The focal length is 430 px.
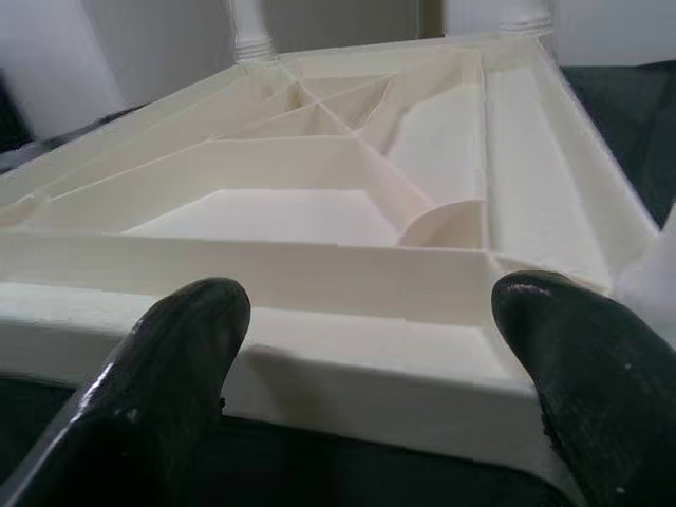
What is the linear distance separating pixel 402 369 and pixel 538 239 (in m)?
0.066

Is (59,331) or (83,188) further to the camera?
(83,188)

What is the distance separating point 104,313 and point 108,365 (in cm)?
7.9

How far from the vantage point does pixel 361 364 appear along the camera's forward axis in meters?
0.103

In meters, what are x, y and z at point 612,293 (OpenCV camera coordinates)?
(0.064, 0.011, 0.098)

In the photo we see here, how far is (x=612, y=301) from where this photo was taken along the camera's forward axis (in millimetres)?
74

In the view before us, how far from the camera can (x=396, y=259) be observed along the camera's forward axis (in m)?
0.121

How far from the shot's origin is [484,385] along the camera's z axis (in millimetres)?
93

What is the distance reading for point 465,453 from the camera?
10.1 cm

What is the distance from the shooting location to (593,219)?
0.133 m

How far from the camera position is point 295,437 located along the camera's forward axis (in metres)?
0.116

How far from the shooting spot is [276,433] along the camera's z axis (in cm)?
11.7

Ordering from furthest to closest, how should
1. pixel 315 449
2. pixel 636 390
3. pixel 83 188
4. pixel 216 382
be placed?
pixel 83 188 > pixel 315 449 > pixel 216 382 > pixel 636 390

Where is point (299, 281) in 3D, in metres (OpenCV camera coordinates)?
(-0.011, 0.010, 0.127)

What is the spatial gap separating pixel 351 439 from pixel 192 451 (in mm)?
52

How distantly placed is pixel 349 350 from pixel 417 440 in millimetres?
28

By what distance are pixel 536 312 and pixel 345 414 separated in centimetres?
5.4

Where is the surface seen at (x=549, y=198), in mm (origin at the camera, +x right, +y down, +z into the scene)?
(75, -17, 150)

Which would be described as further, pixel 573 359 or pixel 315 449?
pixel 315 449

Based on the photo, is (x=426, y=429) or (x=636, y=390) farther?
(x=426, y=429)

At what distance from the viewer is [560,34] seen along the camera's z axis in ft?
1.399

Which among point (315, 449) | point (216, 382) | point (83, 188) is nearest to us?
point (216, 382)
